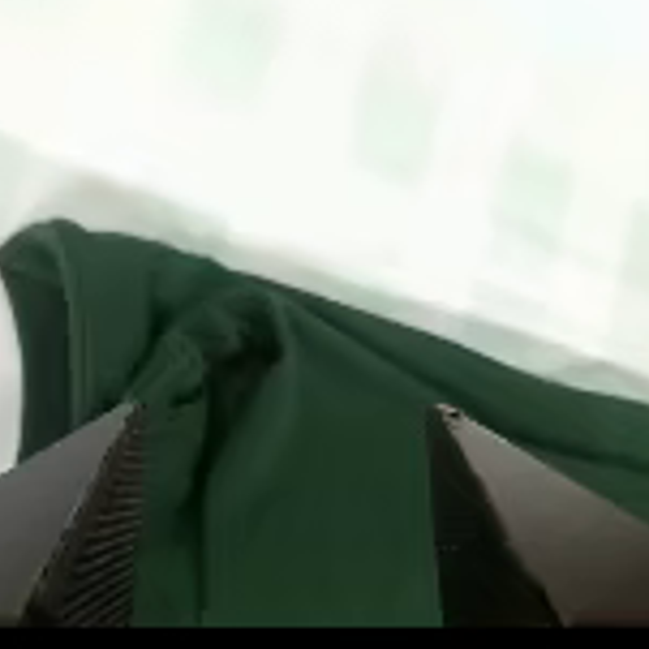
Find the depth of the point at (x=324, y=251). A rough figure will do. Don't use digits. Forty-one centimetres.
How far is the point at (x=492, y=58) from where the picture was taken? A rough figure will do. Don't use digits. Forty-four centimetres.
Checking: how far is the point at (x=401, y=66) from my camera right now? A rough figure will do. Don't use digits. Forty-two centimetres.
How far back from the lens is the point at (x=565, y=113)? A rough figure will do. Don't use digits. Forty-six centimetres.
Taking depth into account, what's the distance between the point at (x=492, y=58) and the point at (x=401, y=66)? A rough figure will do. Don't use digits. Five centimetres.
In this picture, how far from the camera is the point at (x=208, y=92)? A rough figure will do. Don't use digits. Thirty-eight centimetres.
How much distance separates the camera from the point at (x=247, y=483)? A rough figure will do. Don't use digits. Thirty-seven centimetres.
